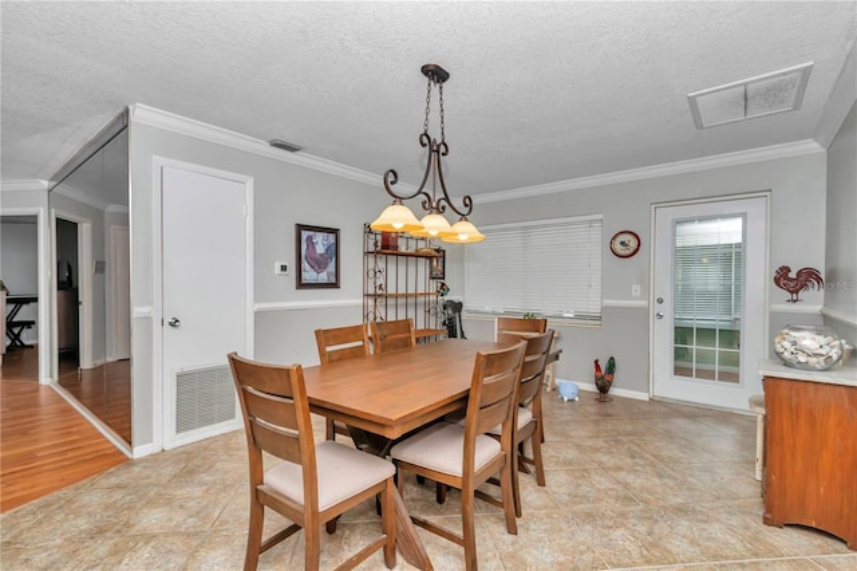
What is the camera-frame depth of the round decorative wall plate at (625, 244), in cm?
420.7
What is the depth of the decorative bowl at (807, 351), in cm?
195.0
